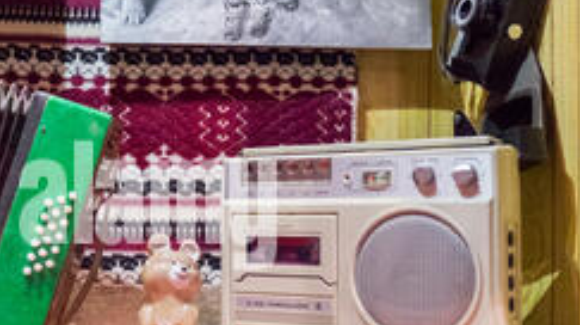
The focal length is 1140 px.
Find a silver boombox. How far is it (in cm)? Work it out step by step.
Pixel: (375, 252)
Edge pixels: (223, 247), (519, 256)
Apparent span = sqrt((519 - 223)**2 + (256 - 247)**2) = 296 px
True span ~ 30.0 cm
Depth = focal length * true span / apparent span = 1140 * 30.0 / 296 = 115.5 cm
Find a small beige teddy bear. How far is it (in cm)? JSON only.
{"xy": [170, 304], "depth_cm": 113.5}
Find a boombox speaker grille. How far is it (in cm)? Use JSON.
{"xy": [416, 276], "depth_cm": 113.6}
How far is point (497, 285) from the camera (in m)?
1.099
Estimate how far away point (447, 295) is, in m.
1.120
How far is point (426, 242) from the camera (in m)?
1.131
